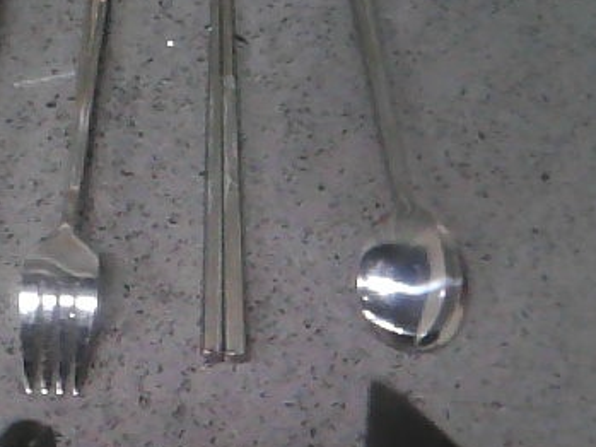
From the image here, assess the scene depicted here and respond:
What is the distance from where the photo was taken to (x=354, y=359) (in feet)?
0.894

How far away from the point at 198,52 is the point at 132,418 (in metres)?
0.148

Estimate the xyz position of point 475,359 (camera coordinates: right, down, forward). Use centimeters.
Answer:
(5.7, 4.4, 28.0)

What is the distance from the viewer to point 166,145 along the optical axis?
0.994ft

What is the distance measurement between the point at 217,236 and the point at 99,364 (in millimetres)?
60

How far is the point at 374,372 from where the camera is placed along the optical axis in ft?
0.890

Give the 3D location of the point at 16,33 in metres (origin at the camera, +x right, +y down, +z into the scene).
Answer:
(-0.109, -0.074, 0.318)

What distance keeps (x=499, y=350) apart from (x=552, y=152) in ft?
0.281

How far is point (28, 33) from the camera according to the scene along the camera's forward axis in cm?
32.0

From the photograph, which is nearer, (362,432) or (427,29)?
(362,432)

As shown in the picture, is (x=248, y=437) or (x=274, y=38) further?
(x=274, y=38)

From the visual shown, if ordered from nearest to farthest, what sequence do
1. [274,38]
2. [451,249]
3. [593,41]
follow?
1. [451,249]
2. [274,38]
3. [593,41]

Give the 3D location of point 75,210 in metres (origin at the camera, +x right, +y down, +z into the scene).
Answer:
(-0.075, -0.004, 0.280)

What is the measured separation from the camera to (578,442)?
0.889 feet

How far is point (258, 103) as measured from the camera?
0.319 m

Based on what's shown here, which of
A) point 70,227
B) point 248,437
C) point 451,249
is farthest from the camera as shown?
point 451,249

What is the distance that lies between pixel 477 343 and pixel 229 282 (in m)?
0.083

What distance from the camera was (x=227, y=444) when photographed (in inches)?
9.91

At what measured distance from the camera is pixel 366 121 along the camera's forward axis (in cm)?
32.2

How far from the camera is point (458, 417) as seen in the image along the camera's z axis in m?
0.268

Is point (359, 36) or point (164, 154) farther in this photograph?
point (359, 36)

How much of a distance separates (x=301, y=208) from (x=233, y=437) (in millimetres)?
86

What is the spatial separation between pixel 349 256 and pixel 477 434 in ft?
0.229
